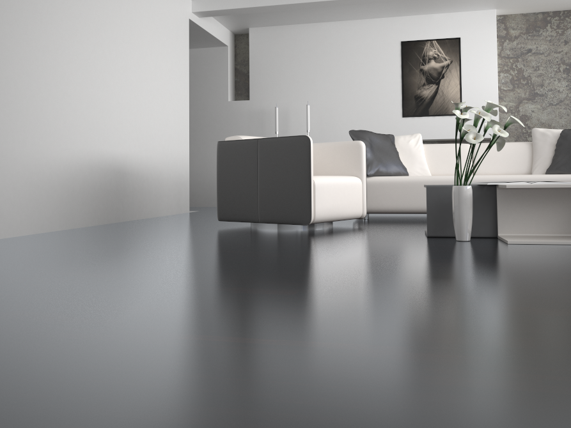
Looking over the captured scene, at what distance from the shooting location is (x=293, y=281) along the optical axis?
197cm

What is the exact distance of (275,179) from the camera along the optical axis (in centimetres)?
395

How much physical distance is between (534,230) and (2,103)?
3.35 m

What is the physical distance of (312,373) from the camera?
1.04 m

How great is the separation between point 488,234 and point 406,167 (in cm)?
206

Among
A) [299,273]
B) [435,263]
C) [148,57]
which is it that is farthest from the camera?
[148,57]

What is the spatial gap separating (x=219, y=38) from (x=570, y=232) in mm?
5443

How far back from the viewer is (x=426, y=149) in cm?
548

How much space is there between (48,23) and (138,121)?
1.46m

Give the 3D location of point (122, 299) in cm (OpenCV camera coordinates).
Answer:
(-48, 25, 169)

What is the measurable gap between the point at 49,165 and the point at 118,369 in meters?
3.31

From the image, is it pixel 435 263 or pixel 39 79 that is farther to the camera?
pixel 39 79

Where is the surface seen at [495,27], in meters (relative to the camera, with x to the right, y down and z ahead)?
(2.65, -2.35, 6.93)

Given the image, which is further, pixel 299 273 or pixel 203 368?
pixel 299 273

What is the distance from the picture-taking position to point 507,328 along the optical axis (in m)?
1.33

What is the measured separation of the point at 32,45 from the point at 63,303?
278cm

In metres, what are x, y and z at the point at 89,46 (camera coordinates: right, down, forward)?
(-1.58, -1.35, 4.44)

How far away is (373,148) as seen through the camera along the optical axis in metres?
5.14

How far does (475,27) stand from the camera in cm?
698

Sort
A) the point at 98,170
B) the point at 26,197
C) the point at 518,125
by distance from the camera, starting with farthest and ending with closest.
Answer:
1. the point at 518,125
2. the point at 98,170
3. the point at 26,197

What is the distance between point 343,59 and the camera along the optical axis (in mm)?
7386

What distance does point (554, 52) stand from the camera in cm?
705

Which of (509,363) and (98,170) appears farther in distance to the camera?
(98,170)
